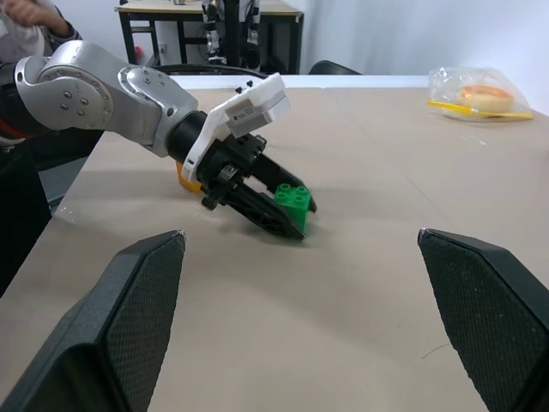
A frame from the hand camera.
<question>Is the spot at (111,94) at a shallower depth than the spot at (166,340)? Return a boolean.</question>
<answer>false</answer>
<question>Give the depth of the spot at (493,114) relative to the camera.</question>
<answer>~58.0 cm</answer>
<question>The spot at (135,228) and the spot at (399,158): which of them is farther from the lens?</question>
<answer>the spot at (399,158)</answer>
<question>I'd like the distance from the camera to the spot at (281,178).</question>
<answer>~31.8 cm</answer>
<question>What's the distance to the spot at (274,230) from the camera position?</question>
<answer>~29.0 cm</answer>
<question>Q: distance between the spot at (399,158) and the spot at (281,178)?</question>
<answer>~20.0 cm</answer>
